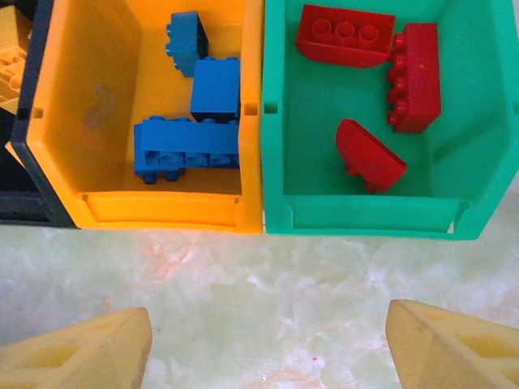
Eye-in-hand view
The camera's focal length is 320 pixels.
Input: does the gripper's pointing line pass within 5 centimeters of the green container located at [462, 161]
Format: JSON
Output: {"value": false}
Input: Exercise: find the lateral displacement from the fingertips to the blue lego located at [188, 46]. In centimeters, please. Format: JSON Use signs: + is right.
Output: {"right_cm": -5.2}
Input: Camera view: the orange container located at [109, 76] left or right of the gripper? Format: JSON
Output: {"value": "left"}
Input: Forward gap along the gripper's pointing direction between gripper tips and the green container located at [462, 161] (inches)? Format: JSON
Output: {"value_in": 3.9}
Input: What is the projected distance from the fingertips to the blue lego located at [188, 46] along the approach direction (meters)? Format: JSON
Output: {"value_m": 0.169}
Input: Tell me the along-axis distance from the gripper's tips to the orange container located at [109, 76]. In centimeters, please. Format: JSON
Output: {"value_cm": 15.8}
